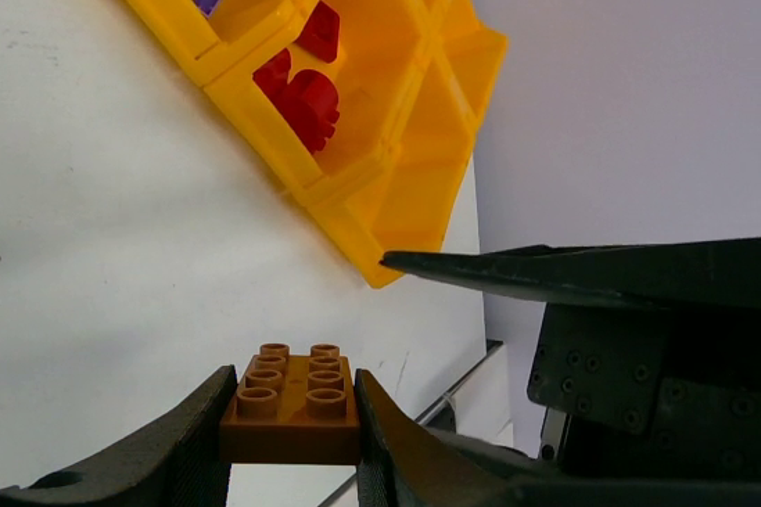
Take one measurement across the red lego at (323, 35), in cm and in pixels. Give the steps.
Physical span ≈ 3.9 cm
Edge pixels: (312, 54), (337, 12)
Span in the image = √((337 - 312)² + (54 - 12)²) = 49 px
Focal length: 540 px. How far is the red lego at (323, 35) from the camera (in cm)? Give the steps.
Distance from the camera = focal length · physical span / span in the image = 540 · 3.9 / 49 = 43.0 cm
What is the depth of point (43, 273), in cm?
29.5
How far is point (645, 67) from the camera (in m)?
0.60
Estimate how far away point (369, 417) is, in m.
0.11
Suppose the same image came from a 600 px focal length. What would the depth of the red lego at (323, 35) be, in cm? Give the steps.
Distance from the camera = focal length · physical span / span in the image = 600 · 3.9 / 49 = 47.8 cm
